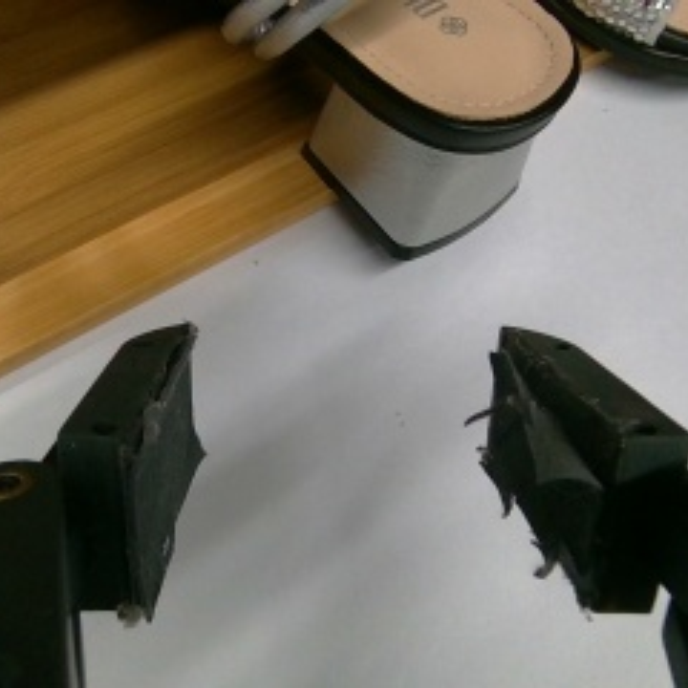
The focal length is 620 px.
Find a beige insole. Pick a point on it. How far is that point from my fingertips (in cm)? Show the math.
Where the fingertips would meet: at (345, 385), depth ≈ 11.4 cm
Beige insole: at (471, 55), depth ≈ 14.4 cm
Ahead = object depth − fingertip depth = 14.4 − 11.4 = 3.0 cm
Right of the fingertips ≈ 3.2 cm
Down from the fingertips ≈ -7.5 cm
Total distance = √(ahead² + right² + down²) = √(3.0² + 3.2² + (-7.5)²) = 8.7 cm
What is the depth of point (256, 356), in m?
0.18
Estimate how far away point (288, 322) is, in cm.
18.3
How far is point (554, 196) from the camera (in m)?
0.21
